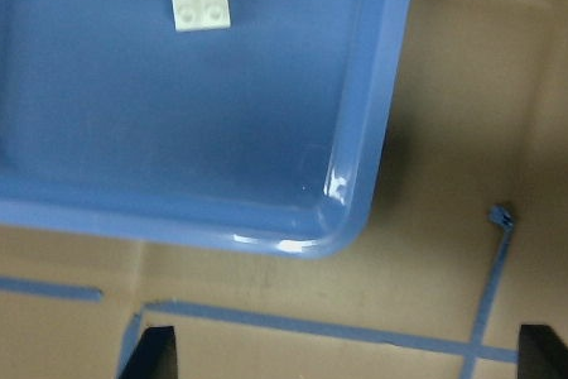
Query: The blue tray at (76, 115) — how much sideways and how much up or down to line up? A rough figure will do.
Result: Left 156 millimeters, up 40 millimeters.
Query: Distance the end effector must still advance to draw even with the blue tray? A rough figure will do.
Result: 208 millimeters.
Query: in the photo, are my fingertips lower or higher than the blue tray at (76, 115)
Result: Lower.
